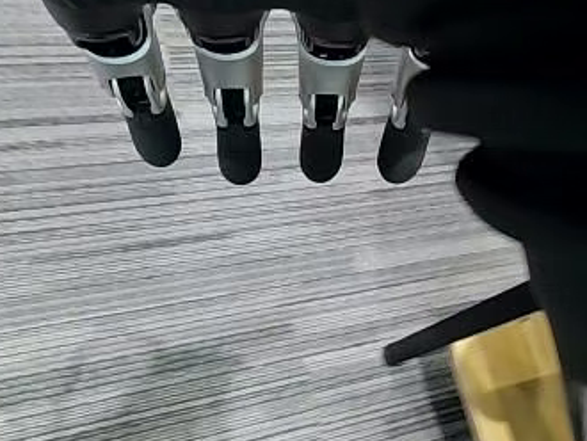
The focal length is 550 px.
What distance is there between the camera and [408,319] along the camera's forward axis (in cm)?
62.3

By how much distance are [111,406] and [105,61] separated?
1.477 ft

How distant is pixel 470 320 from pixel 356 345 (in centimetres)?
16.9

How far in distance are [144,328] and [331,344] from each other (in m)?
0.20

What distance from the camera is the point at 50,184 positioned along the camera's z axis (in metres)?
0.58

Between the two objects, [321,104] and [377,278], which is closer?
[321,104]

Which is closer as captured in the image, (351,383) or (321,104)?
(321,104)

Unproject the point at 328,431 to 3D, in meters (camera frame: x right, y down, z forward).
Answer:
(0.036, 0.217, 0.553)

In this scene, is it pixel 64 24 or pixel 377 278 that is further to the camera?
pixel 377 278

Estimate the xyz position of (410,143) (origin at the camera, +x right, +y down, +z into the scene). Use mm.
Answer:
(36, -24, 179)

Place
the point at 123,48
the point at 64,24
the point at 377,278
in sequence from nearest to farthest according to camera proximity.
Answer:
the point at 64,24 → the point at 123,48 → the point at 377,278

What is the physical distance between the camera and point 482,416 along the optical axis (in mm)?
506

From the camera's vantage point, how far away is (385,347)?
601 millimetres

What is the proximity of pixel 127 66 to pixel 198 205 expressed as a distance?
48.0cm

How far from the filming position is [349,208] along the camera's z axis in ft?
2.16

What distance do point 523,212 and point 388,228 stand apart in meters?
0.60

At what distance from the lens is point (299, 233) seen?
2.069 feet

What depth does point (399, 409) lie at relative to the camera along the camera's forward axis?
58.1cm

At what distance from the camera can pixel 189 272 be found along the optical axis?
0.58 meters

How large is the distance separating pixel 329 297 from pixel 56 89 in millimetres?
380

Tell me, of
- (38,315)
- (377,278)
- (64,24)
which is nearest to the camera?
(64,24)

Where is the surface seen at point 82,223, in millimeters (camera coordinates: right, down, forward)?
(-219, 4, 574)

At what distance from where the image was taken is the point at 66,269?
55.1 centimetres
